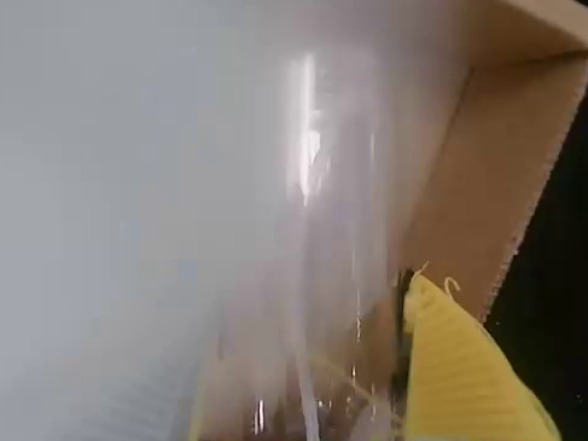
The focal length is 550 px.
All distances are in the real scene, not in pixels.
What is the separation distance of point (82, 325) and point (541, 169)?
134mm

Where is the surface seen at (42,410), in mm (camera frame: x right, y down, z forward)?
(-75, 57, 167)

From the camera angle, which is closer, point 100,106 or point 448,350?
point 448,350

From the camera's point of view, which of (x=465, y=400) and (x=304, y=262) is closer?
(x=465, y=400)

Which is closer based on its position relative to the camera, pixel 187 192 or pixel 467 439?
pixel 467 439

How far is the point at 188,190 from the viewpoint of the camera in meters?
0.161

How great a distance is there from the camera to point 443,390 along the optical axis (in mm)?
91

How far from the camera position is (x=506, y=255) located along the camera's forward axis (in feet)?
0.411

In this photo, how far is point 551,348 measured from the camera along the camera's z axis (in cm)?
19.4

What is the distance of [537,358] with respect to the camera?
7.62 inches

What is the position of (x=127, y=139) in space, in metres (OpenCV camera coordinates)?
(-0.048, -0.023, 0.157)

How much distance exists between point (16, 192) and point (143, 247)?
0.124ft

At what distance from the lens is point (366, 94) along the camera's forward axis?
156 mm

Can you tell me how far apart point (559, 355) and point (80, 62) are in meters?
0.183

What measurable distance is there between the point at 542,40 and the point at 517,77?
0.049ft

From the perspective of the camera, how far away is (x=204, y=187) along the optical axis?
16.1 cm

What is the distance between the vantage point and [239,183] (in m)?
0.159
